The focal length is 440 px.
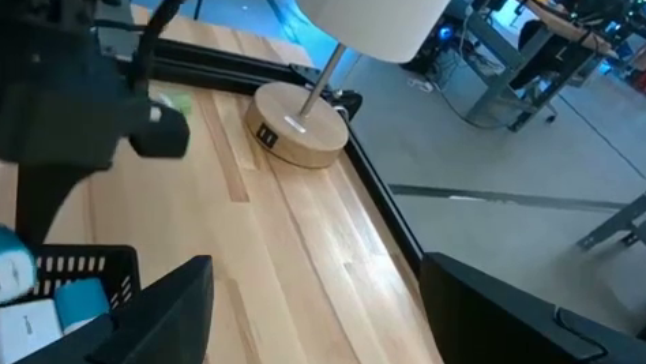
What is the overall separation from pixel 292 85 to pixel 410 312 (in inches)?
13.87

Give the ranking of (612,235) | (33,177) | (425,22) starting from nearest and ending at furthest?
(33,177) → (425,22) → (612,235)

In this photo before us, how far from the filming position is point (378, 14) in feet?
1.487

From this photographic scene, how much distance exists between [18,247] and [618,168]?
15.952 ft

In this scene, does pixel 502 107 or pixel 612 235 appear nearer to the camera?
pixel 612 235

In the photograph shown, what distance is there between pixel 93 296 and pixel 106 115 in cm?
18.2

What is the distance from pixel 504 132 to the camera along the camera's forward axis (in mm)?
3563

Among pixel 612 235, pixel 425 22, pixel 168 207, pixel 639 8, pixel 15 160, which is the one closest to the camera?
pixel 15 160

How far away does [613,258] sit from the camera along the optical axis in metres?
2.875

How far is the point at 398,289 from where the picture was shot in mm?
503

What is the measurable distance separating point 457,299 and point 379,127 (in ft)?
8.547

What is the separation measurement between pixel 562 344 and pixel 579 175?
4092mm

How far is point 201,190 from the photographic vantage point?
1.519 feet

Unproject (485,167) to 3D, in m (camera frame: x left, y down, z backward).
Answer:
(-1.040, -0.093, -2.961)

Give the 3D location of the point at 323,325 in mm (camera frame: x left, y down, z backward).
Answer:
(0, 136, -418)

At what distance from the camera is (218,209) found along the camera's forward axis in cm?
45.6

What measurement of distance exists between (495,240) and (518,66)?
1.426m

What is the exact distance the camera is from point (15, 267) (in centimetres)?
20.9

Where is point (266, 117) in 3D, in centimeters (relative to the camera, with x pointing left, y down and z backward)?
(7.2, -8.0, -55.8)

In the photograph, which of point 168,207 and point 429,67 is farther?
point 429,67

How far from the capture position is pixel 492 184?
2.825 meters

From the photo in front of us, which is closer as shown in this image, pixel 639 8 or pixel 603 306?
pixel 603 306

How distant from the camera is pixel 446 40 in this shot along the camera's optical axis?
3.495 metres
